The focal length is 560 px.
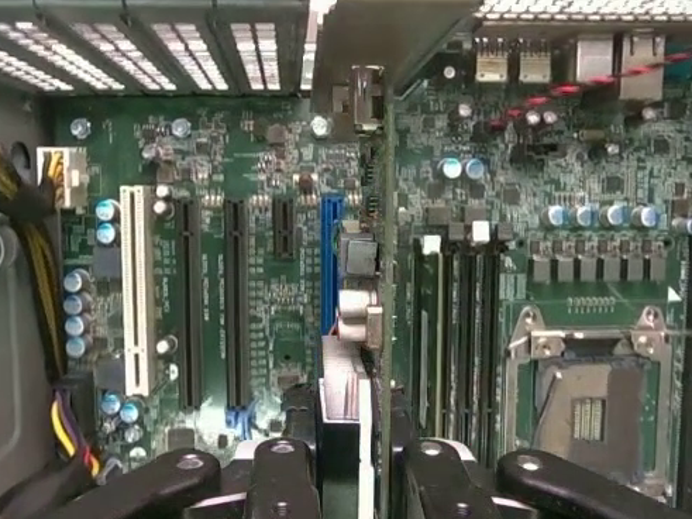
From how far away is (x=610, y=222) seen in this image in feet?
0.79

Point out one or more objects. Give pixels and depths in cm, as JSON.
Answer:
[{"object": "gpu", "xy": [358, 308], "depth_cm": 13.8}]

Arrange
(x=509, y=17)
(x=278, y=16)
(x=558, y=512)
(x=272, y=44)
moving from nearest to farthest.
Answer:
(x=558, y=512) < (x=278, y=16) < (x=272, y=44) < (x=509, y=17)

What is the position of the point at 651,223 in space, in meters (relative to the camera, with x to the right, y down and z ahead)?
(0.130, -0.015, 0.243)

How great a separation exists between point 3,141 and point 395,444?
0.572 ft

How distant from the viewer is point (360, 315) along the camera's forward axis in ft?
0.45

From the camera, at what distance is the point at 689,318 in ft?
0.84

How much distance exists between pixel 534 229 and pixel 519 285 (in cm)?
2.6

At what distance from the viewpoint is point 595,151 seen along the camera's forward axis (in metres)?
0.24

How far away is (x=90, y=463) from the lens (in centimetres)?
19.3

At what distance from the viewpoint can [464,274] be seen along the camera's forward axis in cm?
24.1

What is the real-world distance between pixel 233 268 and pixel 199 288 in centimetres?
1.7

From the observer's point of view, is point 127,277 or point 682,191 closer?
point 127,277

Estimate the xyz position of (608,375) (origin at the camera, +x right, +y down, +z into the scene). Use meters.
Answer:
(0.116, 0.052, 0.254)

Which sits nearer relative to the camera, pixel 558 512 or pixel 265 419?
pixel 558 512

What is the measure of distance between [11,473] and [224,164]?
0.472ft

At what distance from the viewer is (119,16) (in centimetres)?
12.9

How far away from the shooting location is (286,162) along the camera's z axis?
0.23 m
